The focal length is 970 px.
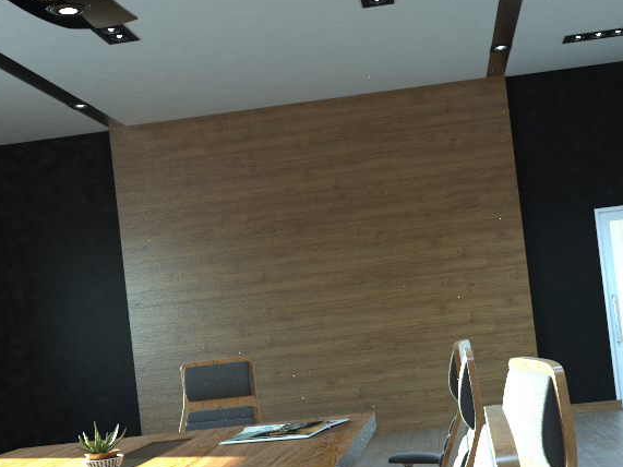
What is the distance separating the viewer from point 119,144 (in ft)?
36.2

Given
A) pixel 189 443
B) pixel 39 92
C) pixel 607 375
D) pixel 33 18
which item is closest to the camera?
pixel 189 443

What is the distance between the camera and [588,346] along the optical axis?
403 inches

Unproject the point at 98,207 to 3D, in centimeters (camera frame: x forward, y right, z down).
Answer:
(1111, -241, -28)

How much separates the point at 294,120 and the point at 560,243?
3.20 metres

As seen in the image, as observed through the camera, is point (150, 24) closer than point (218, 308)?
Yes

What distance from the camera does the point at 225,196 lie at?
10.8m

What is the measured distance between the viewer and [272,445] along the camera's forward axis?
369 centimetres

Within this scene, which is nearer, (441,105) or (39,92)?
(39,92)

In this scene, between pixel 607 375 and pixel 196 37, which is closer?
pixel 196 37

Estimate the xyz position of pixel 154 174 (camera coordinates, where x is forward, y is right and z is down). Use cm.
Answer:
(1095, -175, -66)

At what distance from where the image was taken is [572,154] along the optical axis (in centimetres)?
1042

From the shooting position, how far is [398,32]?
856 centimetres

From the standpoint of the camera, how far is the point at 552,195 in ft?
34.2

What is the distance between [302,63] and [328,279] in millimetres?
2503

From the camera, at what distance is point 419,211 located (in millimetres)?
10502

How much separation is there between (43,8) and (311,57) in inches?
216

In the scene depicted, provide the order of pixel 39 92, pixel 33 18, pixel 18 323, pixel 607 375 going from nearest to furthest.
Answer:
pixel 33 18 < pixel 39 92 < pixel 607 375 < pixel 18 323

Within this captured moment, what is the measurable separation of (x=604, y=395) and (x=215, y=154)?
5.00 metres

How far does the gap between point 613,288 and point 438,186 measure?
86.1 inches

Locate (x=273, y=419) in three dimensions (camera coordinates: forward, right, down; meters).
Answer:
(10.54, -0.42, 2.04)

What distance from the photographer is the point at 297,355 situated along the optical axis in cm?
1056

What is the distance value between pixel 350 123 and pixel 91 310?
3.60 metres
